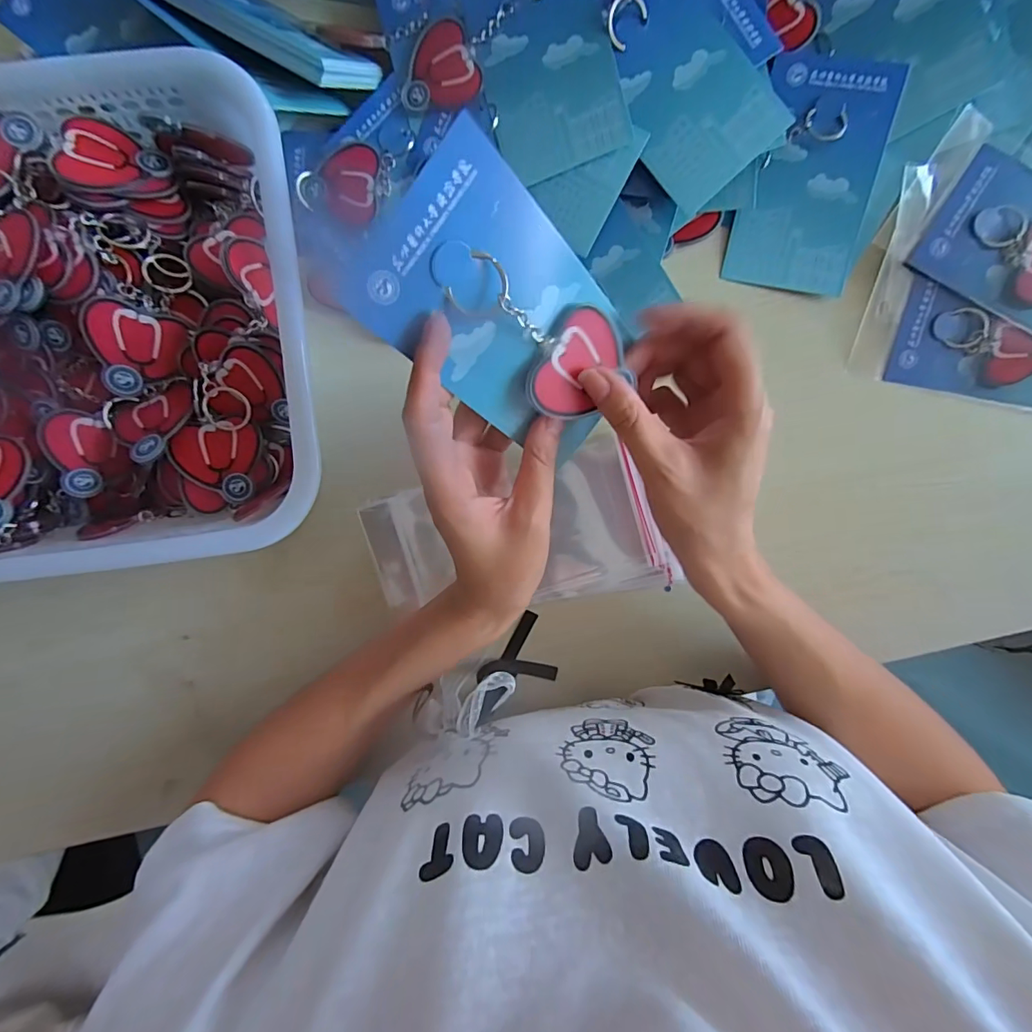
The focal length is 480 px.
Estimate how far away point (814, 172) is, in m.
0.307
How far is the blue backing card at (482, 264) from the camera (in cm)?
20.9
